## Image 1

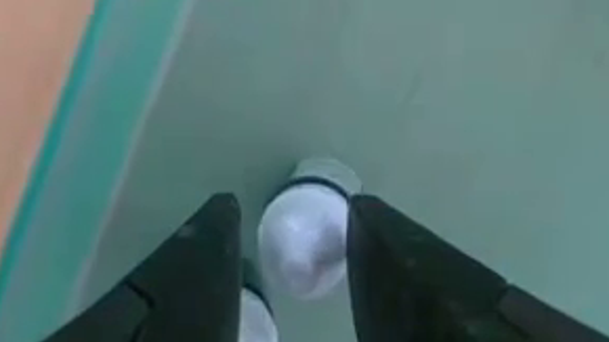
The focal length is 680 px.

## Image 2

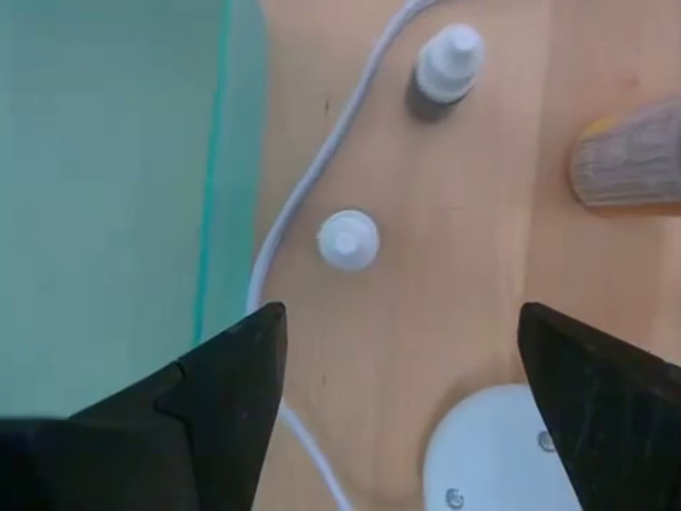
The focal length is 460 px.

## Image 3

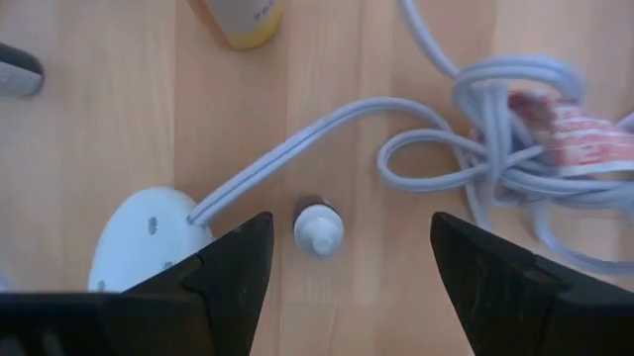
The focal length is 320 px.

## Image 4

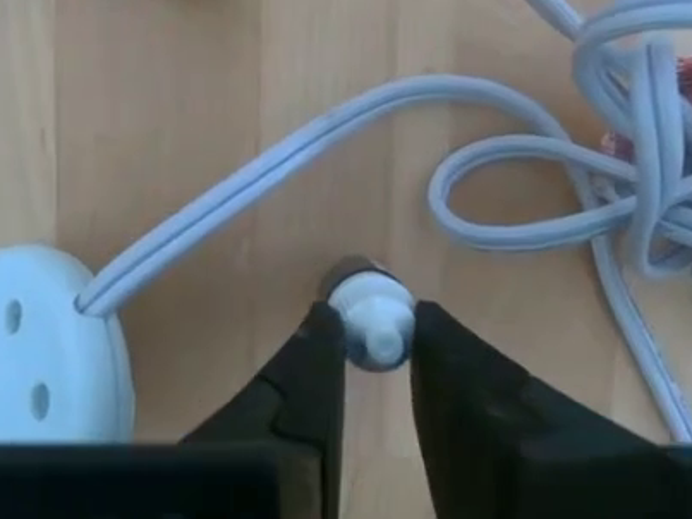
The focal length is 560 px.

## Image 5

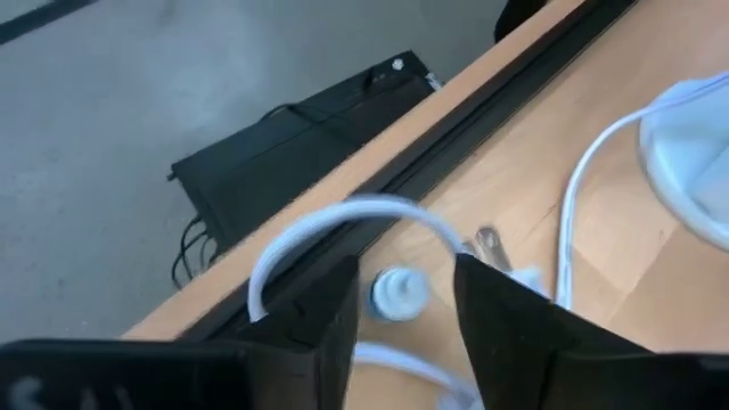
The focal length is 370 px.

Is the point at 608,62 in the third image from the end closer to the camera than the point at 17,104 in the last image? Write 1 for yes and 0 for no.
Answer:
1
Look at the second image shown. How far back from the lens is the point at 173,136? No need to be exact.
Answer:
16 cm
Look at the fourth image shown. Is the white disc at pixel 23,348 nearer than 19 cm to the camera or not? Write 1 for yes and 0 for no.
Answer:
1
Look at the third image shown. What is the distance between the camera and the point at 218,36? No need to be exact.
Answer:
13 cm
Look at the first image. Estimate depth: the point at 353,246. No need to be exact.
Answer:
11 cm
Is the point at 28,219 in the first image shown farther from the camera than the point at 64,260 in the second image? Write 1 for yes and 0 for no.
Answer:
0
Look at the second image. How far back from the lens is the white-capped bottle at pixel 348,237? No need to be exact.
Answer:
13 cm
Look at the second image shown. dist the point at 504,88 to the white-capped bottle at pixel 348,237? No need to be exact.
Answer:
8 cm
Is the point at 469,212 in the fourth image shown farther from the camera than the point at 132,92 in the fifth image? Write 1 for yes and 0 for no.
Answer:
0
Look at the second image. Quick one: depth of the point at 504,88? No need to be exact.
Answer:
16 cm
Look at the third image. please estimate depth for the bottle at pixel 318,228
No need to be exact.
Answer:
11 cm
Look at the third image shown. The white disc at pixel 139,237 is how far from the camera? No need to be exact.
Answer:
12 cm
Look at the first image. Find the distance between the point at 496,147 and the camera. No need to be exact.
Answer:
16 cm
